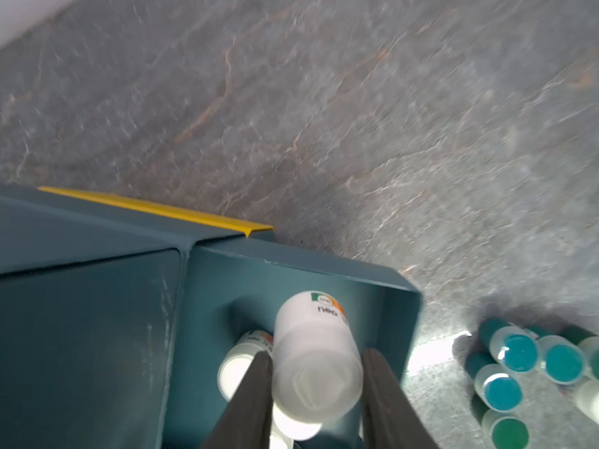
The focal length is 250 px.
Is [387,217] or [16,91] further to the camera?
[16,91]

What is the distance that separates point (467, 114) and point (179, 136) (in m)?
0.300

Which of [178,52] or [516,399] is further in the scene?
[178,52]

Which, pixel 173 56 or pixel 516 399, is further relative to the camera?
pixel 173 56

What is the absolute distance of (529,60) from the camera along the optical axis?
222 mm

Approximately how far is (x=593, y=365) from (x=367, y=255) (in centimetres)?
19.8

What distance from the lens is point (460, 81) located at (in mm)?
233

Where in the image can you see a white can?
(311, 330)

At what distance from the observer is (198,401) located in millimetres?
203

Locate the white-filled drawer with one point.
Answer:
(300, 260)

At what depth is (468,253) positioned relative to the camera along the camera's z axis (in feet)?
0.780

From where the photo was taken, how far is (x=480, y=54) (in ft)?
0.753

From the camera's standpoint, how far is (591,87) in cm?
21.4

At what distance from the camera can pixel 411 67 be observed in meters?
0.241

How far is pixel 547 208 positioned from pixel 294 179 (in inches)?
9.53

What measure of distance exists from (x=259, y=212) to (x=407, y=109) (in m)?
0.180

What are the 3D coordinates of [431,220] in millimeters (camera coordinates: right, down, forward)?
(131, -4, 243)

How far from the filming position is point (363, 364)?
86mm

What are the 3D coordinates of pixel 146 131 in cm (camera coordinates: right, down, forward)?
(-17.4, -10.0, 29.6)
